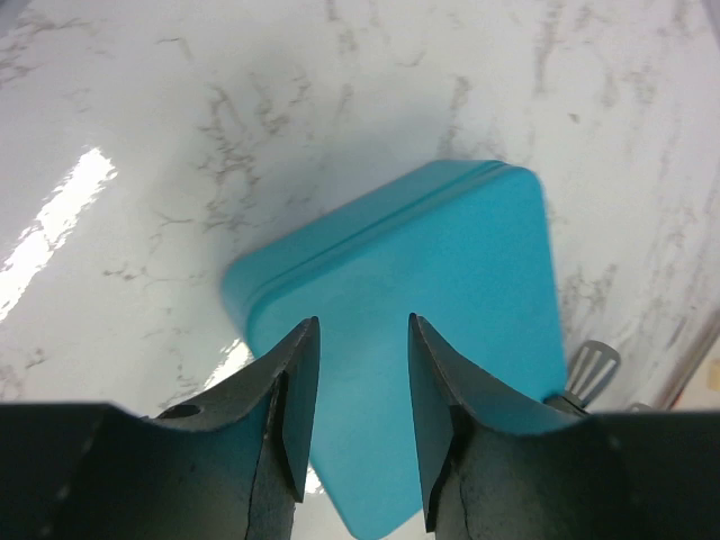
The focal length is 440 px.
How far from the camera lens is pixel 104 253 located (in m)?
0.226

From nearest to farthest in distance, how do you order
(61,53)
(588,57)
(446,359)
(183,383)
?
(446,359) → (61,53) → (183,383) → (588,57)

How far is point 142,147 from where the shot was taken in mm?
223

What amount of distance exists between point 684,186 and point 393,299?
0.375 meters

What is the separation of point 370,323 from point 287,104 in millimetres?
132

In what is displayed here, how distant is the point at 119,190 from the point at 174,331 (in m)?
0.082

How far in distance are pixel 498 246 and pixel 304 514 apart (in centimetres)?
23.8

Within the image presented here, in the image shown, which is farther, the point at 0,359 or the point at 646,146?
the point at 646,146

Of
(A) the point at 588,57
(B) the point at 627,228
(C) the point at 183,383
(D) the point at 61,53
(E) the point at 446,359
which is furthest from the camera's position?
(B) the point at 627,228

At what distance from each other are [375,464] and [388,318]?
0.086 m

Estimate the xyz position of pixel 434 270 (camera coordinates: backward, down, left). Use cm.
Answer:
(-23.6, -0.1, -3.6)

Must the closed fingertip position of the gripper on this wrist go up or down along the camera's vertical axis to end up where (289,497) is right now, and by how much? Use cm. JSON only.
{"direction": "down", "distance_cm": 2.7}

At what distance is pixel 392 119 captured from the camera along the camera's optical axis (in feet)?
0.914

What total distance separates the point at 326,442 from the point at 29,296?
16.6 cm

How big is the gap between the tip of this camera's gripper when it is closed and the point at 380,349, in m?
0.086

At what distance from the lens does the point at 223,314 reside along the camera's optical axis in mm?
261

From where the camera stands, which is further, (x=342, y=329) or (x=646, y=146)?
(x=646, y=146)

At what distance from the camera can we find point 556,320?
0.289 metres

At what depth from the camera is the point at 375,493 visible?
254mm

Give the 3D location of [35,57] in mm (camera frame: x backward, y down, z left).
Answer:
(-197, -97, 149)

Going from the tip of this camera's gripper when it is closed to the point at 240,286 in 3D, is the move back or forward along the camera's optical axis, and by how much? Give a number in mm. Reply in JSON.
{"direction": "forward", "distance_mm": 77}

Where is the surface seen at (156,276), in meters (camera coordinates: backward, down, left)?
(-0.240, 0.002, 0.114)

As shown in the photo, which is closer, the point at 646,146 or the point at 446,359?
the point at 446,359

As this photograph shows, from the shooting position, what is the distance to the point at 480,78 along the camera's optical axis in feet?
0.985

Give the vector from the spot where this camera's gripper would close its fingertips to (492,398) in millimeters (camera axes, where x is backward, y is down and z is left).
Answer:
(69, 5, -25)

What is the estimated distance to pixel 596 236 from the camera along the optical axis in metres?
0.391

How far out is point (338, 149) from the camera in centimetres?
26.8
